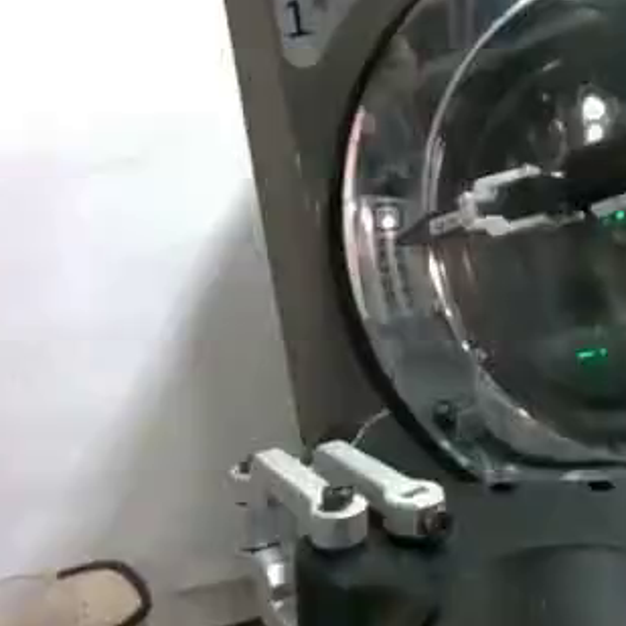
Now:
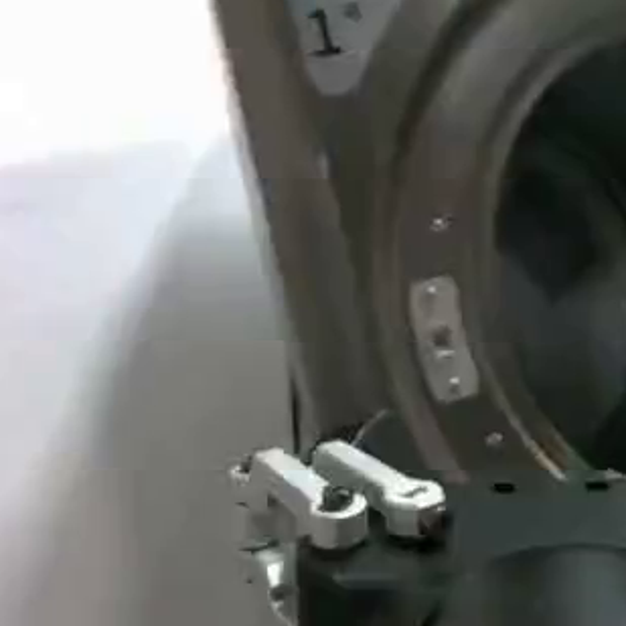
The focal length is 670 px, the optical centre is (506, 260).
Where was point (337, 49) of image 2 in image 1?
[306, 32]
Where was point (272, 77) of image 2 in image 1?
[259, 56]
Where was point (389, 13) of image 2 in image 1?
[349, 3]
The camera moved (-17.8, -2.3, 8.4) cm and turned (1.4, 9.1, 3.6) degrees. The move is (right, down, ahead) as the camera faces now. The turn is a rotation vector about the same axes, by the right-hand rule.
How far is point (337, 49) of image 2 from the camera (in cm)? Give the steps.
In image 1: (306, 32)
Lens distortion: small
With the camera's turn undone = (306, 32) rotated by (-1.4, -9.1, -3.6) degrees = (171, 53)
Shift in x = 171 − 337 = -166 px
Pixels from centre = 171 − 506 = -335 px
Depth = (focal length × move right − pixels from centre × move ahead) ÷ shift = (670 × (-17.8) − (-335) × 8.4) ÷ (-166) = (-11926 − (-2814)) ÷ (-166) = -9112 ÷ (-166) = 54.9 cm
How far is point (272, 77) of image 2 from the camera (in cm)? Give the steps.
In image 1: (259, 56)
Lens distortion: small
With the camera's turn undone = (259, 56) rotated by (-1.4, -9.1, -3.6) degrees = (119, 79)
Shift in x = 119 − 272 = -153 px
Pixels from centre = 119 − 506 = -387 px
Depth = (focal length × move right − pixels from centre × move ahead) ÷ shift = (670 × (-17.8) − (-387) × 8.4) ÷ (-153) = (-11926 − (-3250.8)) ÷ (-153) = -8675.2 ÷ (-153) = 56.7 cm
